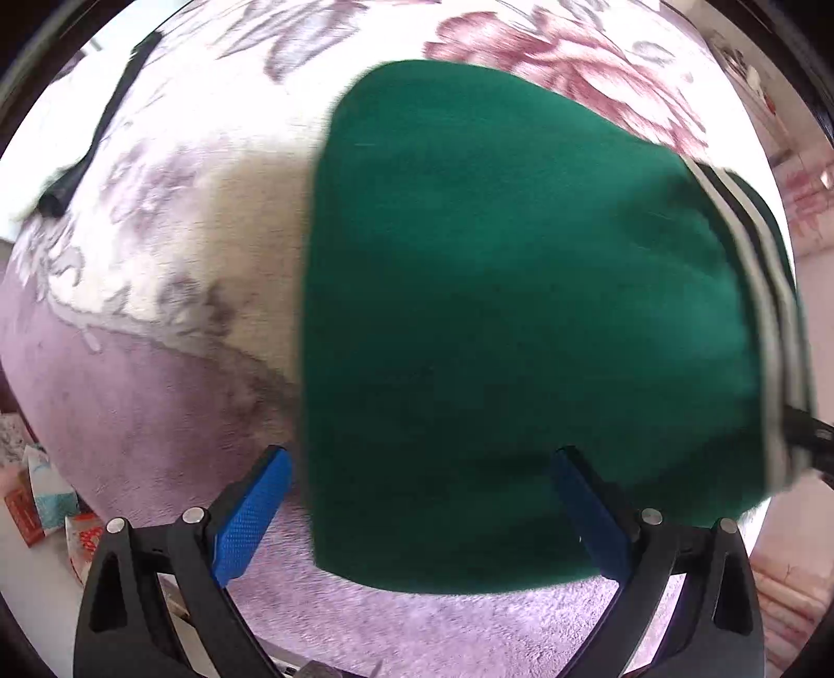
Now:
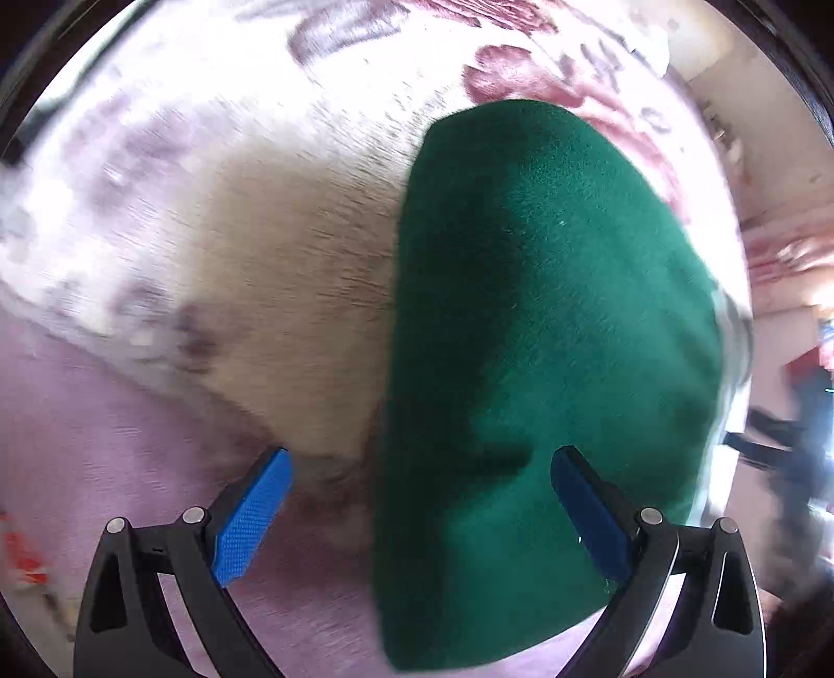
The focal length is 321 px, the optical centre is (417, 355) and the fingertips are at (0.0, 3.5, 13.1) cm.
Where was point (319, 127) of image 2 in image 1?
[297, 131]
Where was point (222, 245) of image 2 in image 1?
[233, 237]
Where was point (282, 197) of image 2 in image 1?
[273, 192]
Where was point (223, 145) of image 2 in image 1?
[224, 163]
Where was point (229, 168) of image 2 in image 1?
[231, 180]
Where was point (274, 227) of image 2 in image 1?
[270, 215]
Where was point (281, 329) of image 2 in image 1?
[281, 290]
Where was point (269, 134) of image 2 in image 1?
[257, 147]
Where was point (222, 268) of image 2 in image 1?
[235, 254]
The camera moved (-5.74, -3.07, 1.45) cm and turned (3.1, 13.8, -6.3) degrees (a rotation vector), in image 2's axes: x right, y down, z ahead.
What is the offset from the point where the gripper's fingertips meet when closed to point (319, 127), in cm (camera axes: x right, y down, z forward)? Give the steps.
Match in image 1: (297, 131)
Lens distortion: too large to triangulate
Depth ≈ 16.9 cm
Right of the camera ≈ -6.6 cm
Down from the camera ≈ -15.4 cm
Offset = (right, down, depth) − fingertips = (-6.6, -15.4, 16.9) − (0.0, 3.5, 13.1) = (-6.6, -18.9, 3.8) cm
Between the fingers? no
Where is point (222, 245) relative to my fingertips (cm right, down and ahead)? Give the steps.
Match in image 1: (233, 237)
Lens distortion: too large to triangulate
Depth ≈ 14.7 cm
Right of the camera ≈ -10.9 cm
Down from the camera ≈ -6.1 cm
Offset = (right, down, depth) − fingertips = (-10.9, -6.1, 14.7) − (0.0, 3.5, 13.1) = (-10.9, -9.6, 1.6) cm
Between the fingers? no
